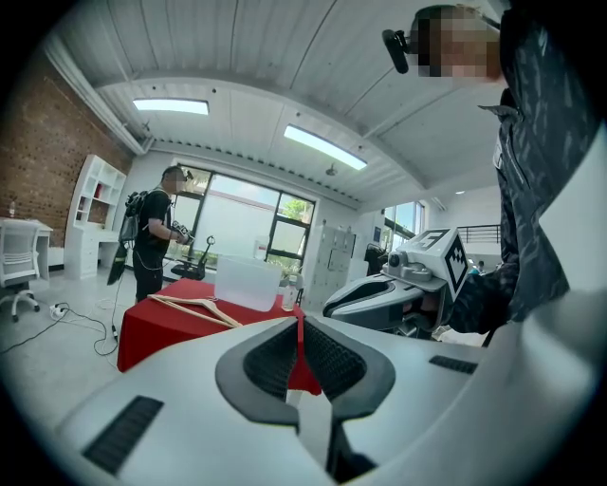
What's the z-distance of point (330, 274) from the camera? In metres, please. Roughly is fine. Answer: 3.1 m
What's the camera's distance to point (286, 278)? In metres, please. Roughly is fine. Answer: 2.5 m
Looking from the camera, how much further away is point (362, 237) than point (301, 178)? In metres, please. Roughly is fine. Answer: 0.8 m
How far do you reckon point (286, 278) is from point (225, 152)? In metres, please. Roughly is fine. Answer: 3.0 m
